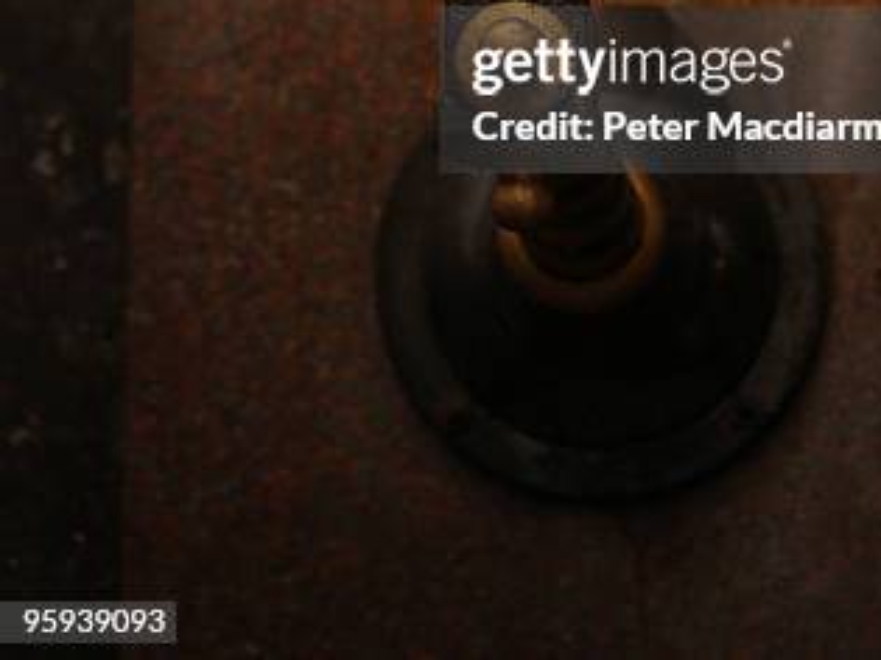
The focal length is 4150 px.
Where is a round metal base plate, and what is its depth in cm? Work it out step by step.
Position in the image: (613, 359)
Edges: (390, 336), (820, 325)
Apparent span = sqrt((820 - 390)^2 + (336 - 325)^2) = 430 px
Real span ≈ 19.1 cm
Distance from the camera = focal length * real span / apparent span = 4150 * 19.1 / 430 = 184.3 cm
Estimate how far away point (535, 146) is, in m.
1.58
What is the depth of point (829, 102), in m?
1.84
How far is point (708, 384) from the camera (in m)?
1.84
